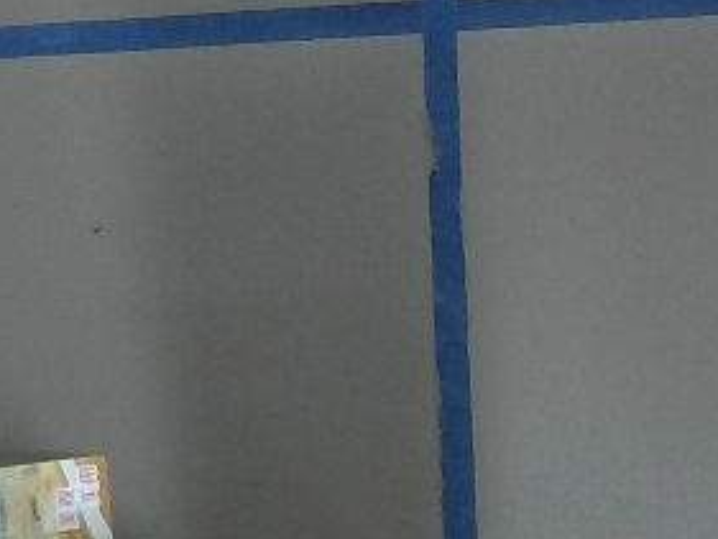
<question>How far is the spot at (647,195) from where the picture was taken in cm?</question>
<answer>34.1 centimeters</answer>
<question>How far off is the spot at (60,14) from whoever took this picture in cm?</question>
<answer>37.2 centimeters</answer>
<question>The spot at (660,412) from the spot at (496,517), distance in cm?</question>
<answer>5.8 centimeters</answer>
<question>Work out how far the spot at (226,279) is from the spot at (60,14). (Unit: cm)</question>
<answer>9.9 centimeters</answer>
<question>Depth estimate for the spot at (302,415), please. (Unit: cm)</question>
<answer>36.9 centimeters</answer>
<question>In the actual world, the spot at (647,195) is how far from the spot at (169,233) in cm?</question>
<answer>14.6 centimeters</answer>
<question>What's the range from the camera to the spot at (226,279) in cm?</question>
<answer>36.9 centimeters</answer>
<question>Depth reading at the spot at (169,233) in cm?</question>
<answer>37.2 centimeters</answer>
